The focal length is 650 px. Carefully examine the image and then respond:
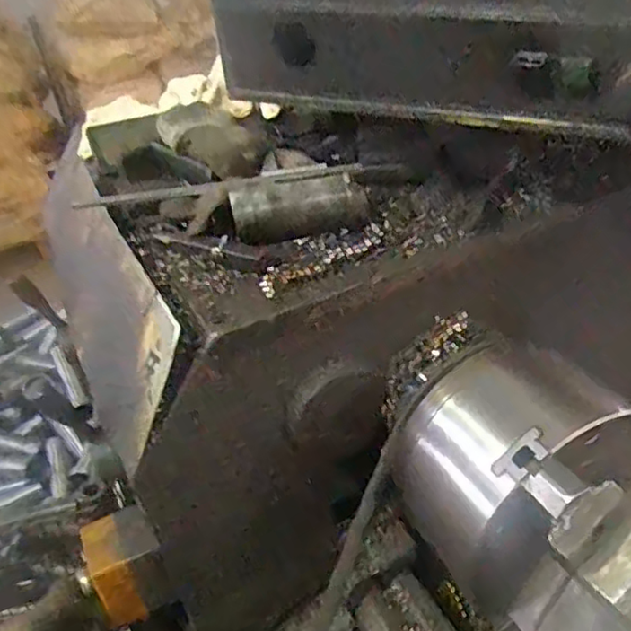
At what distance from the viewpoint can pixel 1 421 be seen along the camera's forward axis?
55.20 inches

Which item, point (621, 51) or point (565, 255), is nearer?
point (621, 51)

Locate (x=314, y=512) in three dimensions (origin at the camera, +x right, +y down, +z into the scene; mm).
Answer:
(0, 200, 645)

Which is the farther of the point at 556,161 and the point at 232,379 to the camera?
the point at 556,161

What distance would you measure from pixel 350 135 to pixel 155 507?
1.568ft

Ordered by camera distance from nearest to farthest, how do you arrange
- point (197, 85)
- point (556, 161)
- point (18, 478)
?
point (556, 161) < point (197, 85) < point (18, 478)

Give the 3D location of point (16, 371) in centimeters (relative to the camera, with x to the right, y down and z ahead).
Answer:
(-60.9, 11.8, 138.5)

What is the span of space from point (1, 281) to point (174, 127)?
6.949ft

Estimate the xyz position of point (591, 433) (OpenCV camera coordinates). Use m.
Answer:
(0.199, 0.085, 0.445)

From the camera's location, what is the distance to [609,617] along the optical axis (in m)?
0.423

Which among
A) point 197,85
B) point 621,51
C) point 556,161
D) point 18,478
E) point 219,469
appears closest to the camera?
point 621,51

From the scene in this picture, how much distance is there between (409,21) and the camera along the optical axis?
53.6 cm

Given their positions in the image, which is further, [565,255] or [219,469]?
[565,255]

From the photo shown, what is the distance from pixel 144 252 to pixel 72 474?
75.0 centimetres

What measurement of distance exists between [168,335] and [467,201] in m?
0.295

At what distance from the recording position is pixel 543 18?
0.456 meters

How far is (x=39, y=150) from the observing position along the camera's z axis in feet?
8.380

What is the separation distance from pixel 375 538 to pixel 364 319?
277 mm

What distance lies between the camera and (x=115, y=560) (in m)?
0.593

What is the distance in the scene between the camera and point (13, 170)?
8.097 ft

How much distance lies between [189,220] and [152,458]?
8.47 inches

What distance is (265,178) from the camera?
589 millimetres

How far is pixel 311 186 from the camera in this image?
1.888ft
